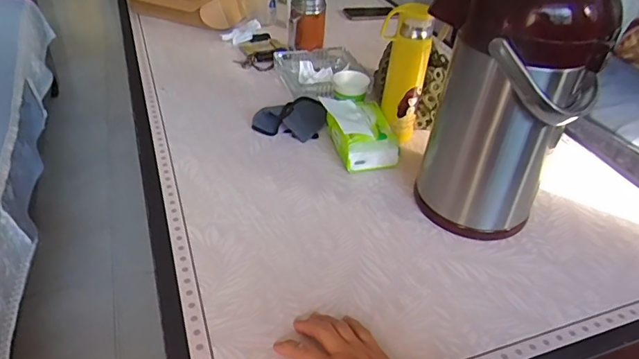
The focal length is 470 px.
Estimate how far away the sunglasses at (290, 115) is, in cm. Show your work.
Opposite edges: (256, 112), (324, 125)
Physical size ~ 13.5 cm
Size in pixels = sqrt((324 - 256)**2 + (125 - 112)**2) = 69 px
Depth = focal length * physical size / size in pixels = 470 * 13.5 / 69 = 92.0 cm
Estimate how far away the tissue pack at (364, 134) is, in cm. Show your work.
Opposite edges: (319, 98), (397, 163)
Physical size ~ 19.0 cm
Size in pixels = sqrt((397 - 319)**2 + (163 - 98)**2) = 102 px
Depth = focal length * physical size / size in pixels = 470 * 19.0 / 102 = 87.5 cm
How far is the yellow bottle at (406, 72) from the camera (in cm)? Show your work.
Opposite edges: (406, 3), (405, 142)
Physical size ~ 25.5 cm
Size in pixels = sqrt((406 - 405)**2 + (142 - 3)**2) = 139 px
Depth = focal length * physical size / size in pixels = 470 * 25.5 / 139 = 86.2 cm
